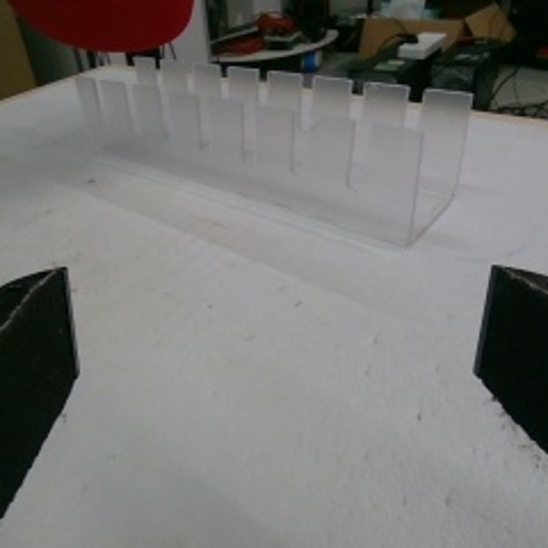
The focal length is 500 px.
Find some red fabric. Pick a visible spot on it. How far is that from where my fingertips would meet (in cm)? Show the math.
Where the fingertips would meet: at (262, 311), depth: about 11.2 cm
Red fabric: at (101, 26), depth: about 33.0 cm
Forward = object depth - fingertip depth = 33.0 - 11.2 = 21.8 cm
Right of the fingertips: about -9.0 cm
Down from the fingertips: about -17.5 cm
Total distance = sqrt(forward^2 + right^2 + down^2) = sqrt(21.8^2 + (-9.0)^2 + (-17.5)^2) = 29.4 cm
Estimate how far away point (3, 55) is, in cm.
166.1
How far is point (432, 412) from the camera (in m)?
0.188
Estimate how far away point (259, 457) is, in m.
0.181
